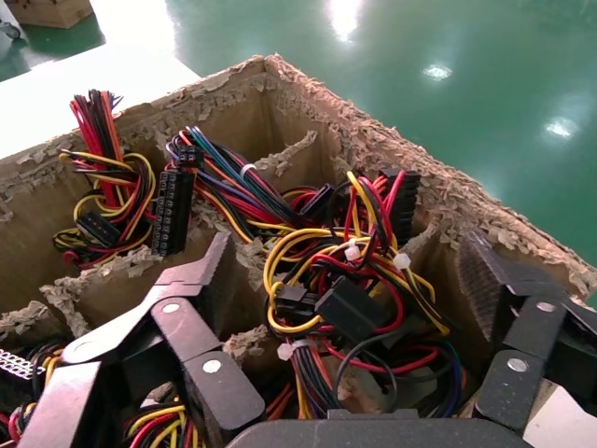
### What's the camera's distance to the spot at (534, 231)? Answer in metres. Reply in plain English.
The z-distance from the camera to the spot at (534, 231) is 0.178 m.

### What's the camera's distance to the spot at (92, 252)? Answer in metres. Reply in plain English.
The z-distance from the camera to the spot at (92, 252) is 0.243 m.

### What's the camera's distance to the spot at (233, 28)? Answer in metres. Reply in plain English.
The z-distance from the camera to the spot at (233, 28) is 2.150 m.

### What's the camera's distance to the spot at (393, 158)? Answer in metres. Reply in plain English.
The z-distance from the camera to the spot at (393, 158) is 0.222 m.

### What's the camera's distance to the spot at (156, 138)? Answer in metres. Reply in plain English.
The z-distance from the camera to the spot at (156, 138) is 0.258 m.

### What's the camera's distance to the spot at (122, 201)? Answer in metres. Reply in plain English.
The z-distance from the camera to the spot at (122, 201) is 0.241 m.

